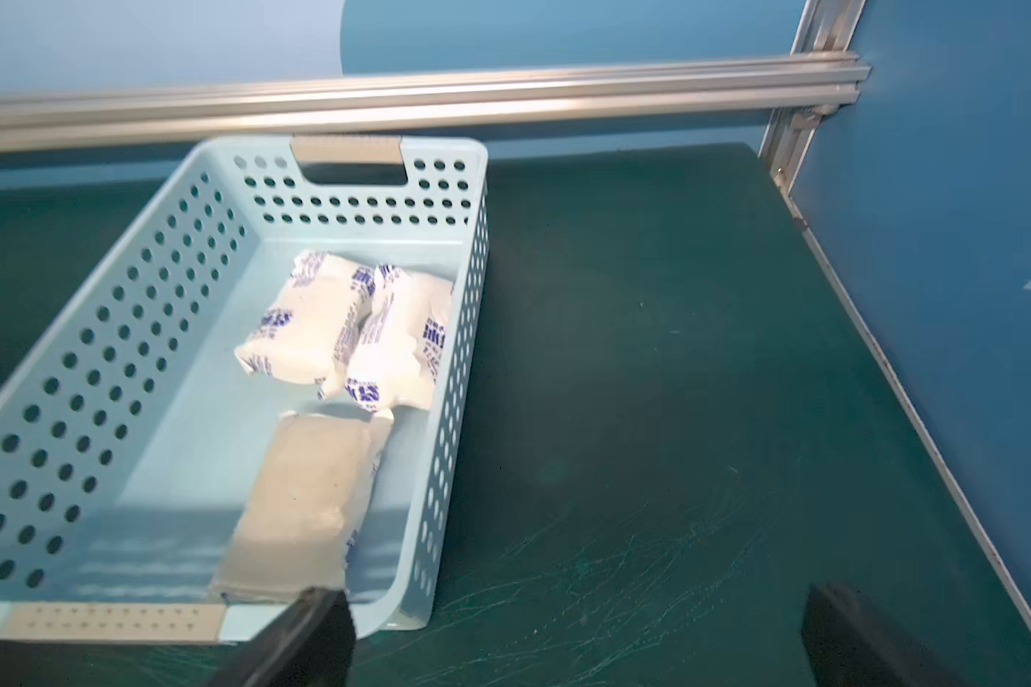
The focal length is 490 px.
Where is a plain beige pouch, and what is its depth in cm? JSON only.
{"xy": [307, 504], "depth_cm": 25.2}
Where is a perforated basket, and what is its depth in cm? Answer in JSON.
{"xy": [64, 531], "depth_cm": 26.0}
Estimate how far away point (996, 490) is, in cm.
29.5
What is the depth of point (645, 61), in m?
0.440
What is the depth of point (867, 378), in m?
0.351
